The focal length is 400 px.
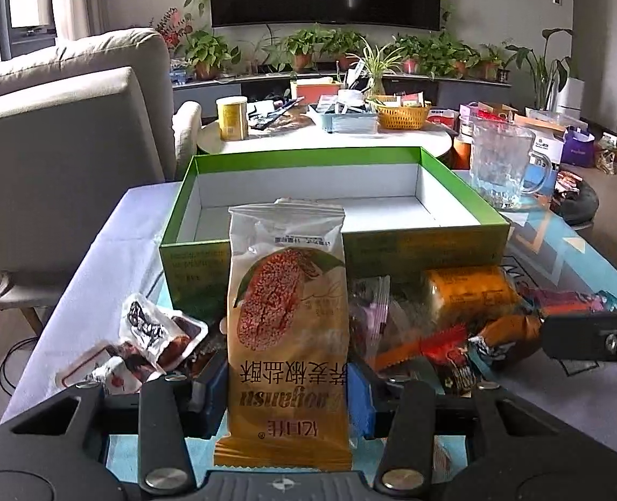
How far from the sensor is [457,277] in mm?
294

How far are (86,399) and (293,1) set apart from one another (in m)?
2.78

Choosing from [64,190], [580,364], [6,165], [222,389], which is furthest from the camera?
[64,190]

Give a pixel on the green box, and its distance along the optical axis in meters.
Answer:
(424, 251), 0.303 meters

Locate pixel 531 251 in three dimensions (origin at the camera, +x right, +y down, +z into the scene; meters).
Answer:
(0.248, -0.002, 0.401)

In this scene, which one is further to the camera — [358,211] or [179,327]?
[358,211]

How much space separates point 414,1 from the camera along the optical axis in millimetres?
2397

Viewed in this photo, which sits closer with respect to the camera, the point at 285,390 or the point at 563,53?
the point at 285,390

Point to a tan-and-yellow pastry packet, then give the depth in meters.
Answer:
(289, 326), 0.146 meters

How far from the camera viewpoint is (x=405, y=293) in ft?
1.01

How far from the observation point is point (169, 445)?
0.229 ft

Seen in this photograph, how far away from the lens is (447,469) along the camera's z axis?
0.19m

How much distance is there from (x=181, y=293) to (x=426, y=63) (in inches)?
108.49

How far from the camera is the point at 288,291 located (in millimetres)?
151

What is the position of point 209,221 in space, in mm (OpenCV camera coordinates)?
(-112, -33, 449)

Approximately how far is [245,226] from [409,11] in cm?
292.2

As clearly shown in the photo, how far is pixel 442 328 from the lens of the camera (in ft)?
0.86

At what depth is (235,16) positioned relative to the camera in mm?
2293

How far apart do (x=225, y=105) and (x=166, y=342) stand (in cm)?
92.7
